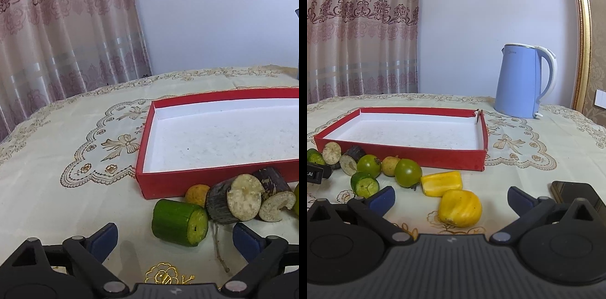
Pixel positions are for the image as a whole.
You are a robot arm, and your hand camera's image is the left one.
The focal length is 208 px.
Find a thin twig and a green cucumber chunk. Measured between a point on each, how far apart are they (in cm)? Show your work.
Thin twig: pixel (218, 255), depth ≈ 14.6 cm
Green cucumber chunk: pixel (180, 223), depth ≈ 14.4 cm
Difference in the image plane ≈ 3.9 cm
Depth difference = 14.6 − 14.4 = 0.2 cm
Straight-line distance = √(difference in the image plane² + depth difference²) = √(3.9² + 0.2²) = 3.9 cm
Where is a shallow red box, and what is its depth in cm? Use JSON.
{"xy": [251, 135], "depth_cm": 26.0}
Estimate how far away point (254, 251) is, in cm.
10.4
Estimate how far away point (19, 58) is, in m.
0.582
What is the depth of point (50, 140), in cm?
37.1
